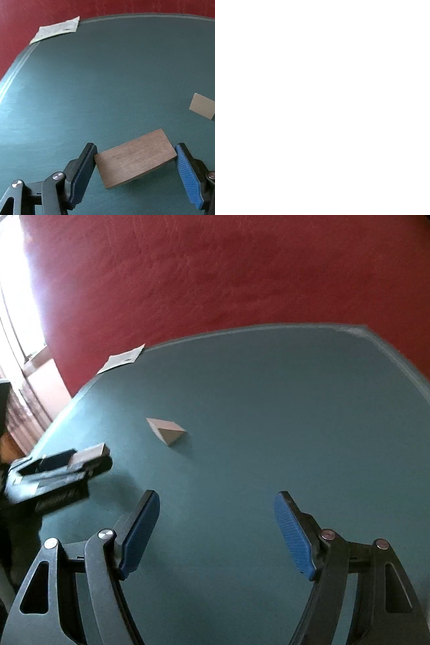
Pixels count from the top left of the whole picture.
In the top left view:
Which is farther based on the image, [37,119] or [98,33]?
[98,33]

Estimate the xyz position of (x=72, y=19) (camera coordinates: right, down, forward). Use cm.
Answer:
(-14.2, -31.6, 48.2)

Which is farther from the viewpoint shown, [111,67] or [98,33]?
[98,33]

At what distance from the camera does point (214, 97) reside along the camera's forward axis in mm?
176

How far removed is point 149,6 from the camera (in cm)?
41.7

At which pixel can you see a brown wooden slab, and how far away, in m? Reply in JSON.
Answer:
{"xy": [136, 160], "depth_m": 0.106}

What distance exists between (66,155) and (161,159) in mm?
105

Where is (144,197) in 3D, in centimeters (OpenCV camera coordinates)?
(2.9, 8.1, 11.7)

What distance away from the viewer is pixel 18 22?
0.492m

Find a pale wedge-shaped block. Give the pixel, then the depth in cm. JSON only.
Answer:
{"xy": [204, 106], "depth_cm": 14.9}

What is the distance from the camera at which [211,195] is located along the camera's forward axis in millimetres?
53

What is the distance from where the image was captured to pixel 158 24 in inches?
14.69

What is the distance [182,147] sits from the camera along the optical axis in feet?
0.328

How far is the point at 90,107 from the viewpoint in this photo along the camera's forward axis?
20.4 cm

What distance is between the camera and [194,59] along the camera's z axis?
9.52 inches

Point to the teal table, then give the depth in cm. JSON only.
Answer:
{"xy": [124, 70], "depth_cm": 24.7}

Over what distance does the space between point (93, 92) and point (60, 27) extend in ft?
1.150

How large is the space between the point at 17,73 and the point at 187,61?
1.209 feet

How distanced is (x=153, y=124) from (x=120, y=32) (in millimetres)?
284
